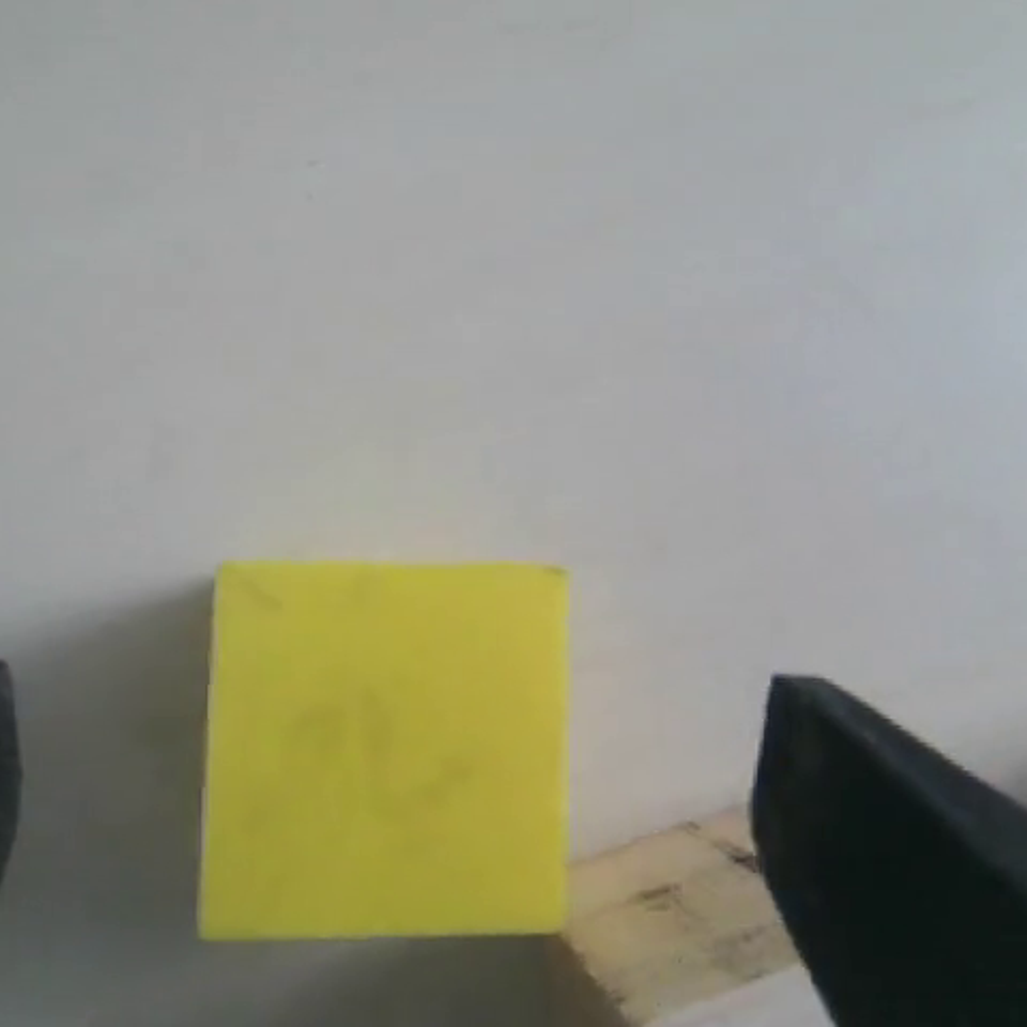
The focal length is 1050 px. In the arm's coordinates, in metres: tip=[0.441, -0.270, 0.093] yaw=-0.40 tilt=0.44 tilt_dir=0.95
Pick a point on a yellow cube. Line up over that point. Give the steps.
Yellow cube: pixel (386, 790)
Going straight down, the gripper lands at: (365, 681)
Gap right in the image ~ 0.003 m
Gap up in the image ~ -0.018 m
Image right, in the arm's axes = (cos(yaw), sin(yaw)) = (cos(-0.40), sin(-0.40)) = (0.921, -0.389)
Image up, in the arm's axes = (-sin(yaw), cos(yaw)) = (0.389, 0.921)
Move = gap right * image right + gap up * image up = 0.003 * (0.921, -0.389) + (-0.018) * (0.389, 0.921) = (-0.004, -0.018) m
Goal = tip + move = (0.441, -0.270) + (-0.004, -0.018) = (0.437, -0.288) m
Distance to move = sqrt((-0.004)**2 + (-0.018)**2) = 0.018 m
Lined up to begin with (within 0.02 m)? 0.018 < 0.02, so yes
